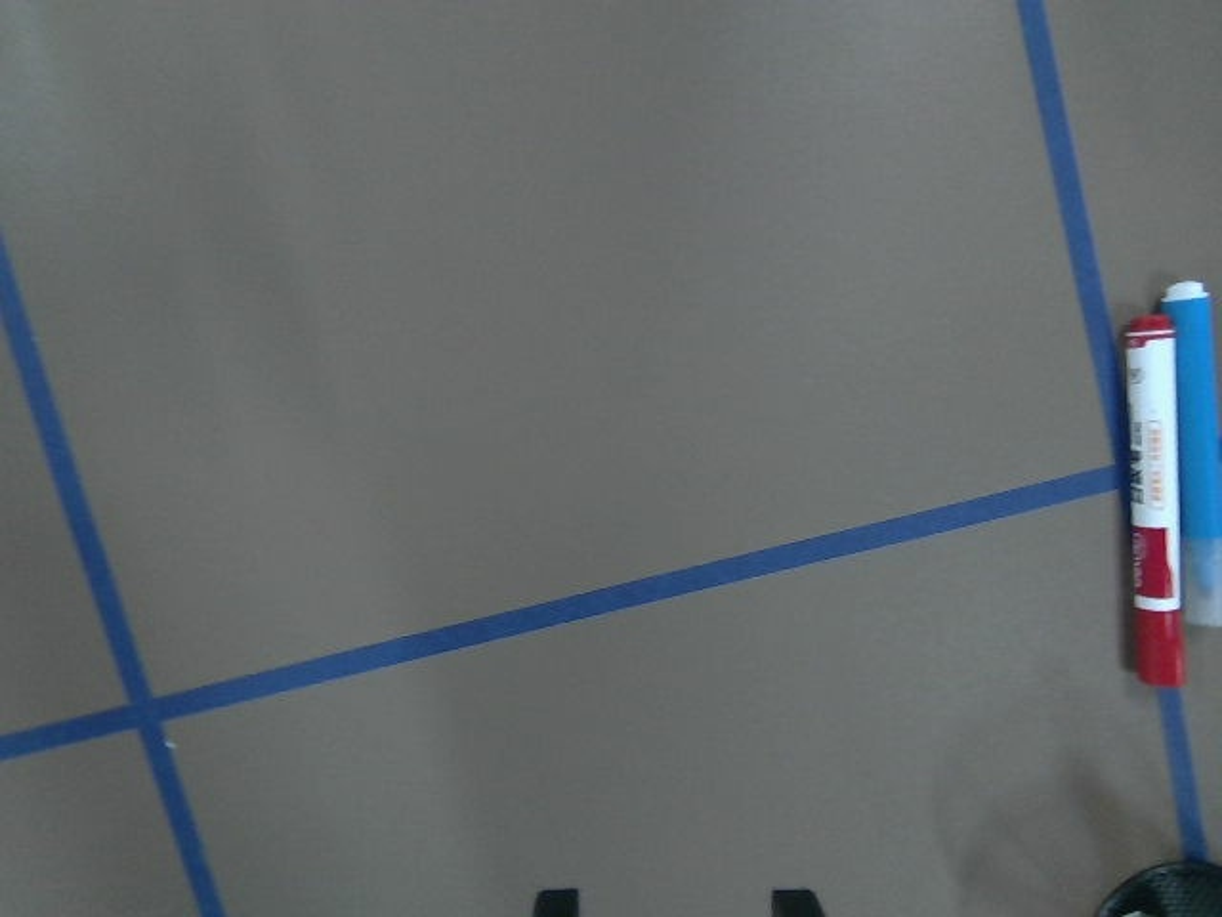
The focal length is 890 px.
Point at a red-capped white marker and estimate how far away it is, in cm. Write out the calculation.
Location: (1152, 333)
Edges: (1149, 316), (1160, 686)
Span in pixels = sqrt((1160 - 1149)^2 + (686 - 316)^2) = 370 px
Real span: about 15.3 cm
Depth = focal length * real span / span in pixels = 890 * 15.3 / 370 = 36.8 cm
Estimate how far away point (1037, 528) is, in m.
0.36
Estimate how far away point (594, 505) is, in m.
0.36
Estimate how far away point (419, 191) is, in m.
0.34
